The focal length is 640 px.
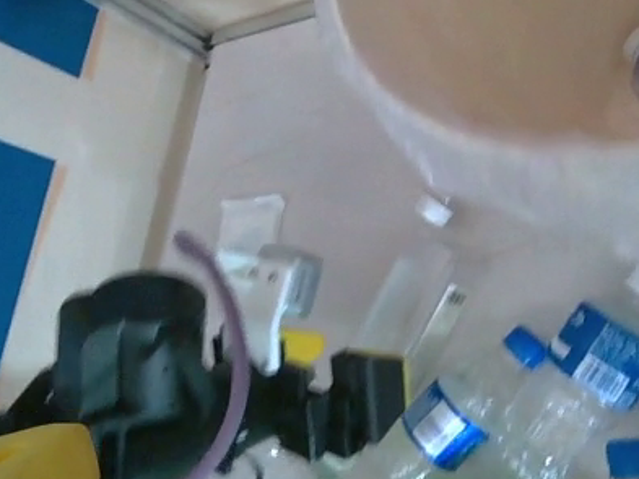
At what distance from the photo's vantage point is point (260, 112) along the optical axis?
771 millimetres

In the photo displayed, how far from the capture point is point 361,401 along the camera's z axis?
40.2 cm

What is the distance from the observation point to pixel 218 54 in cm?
86.5

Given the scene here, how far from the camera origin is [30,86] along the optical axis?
773 mm

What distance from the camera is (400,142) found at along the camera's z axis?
237 mm

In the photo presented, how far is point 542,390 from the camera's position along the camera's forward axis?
1.338 ft

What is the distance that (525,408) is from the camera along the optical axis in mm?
417

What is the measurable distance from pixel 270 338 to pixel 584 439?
0.207 meters

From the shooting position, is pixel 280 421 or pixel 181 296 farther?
pixel 280 421

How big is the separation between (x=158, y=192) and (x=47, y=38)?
0.232m

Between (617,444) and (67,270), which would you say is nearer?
(617,444)

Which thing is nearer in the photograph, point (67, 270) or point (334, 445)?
point (334, 445)

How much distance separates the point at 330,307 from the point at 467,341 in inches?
6.02

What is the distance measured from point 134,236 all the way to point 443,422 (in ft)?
1.837

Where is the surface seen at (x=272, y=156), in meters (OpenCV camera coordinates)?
(-0.052, -0.095, 0.735)

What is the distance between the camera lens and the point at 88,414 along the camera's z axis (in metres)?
0.322

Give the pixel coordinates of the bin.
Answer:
(506, 117)

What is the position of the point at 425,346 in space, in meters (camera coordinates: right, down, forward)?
(0.086, 0.086, 0.512)
